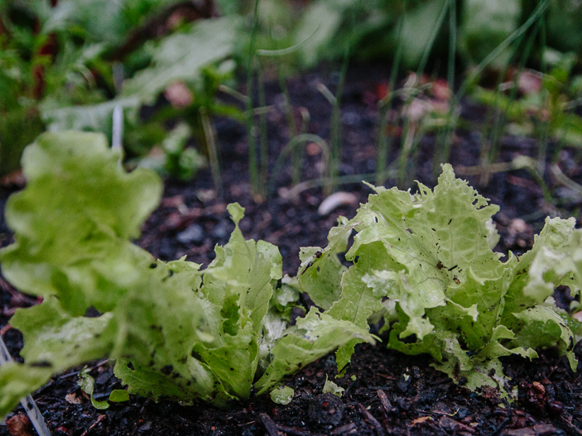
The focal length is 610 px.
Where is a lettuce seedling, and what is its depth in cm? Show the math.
Position in the image: (131, 300)
Edge pixels: (5, 277), (366, 330)
Size in the image = sqrt((366 - 5)^2 + (330 - 277)^2) = 365 px
True size ≈ 15.5 cm
Distance from the camera = focal length * true size / size in the image = 610 * 15.5 / 365 = 25.9 cm
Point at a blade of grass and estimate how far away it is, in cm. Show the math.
Position in the image: (211, 150)
Edge pixels: (204, 106), (220, 196)
Size in the image = sqrt((220 - 204)^2 + (196 - 106)^2) = 91 px
True size ≈ 8.4 cm
Distance from the camera = focal length * true size / size in the image = 610 * 8.4 / 91 = 56.3 cm
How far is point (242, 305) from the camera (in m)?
0.308
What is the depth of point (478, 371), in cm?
33.1
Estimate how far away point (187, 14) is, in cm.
73.0
